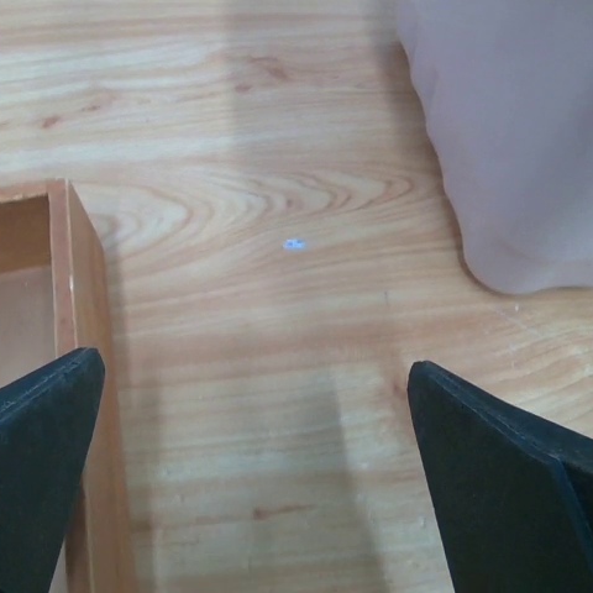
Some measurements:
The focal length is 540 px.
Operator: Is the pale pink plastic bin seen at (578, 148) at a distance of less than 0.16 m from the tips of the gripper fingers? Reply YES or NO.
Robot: YES
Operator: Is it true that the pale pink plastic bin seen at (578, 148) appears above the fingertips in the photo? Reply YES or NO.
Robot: YES
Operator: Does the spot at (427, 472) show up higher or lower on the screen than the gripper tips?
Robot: lower
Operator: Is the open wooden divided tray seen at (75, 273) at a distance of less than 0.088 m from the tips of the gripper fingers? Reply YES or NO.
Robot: YES
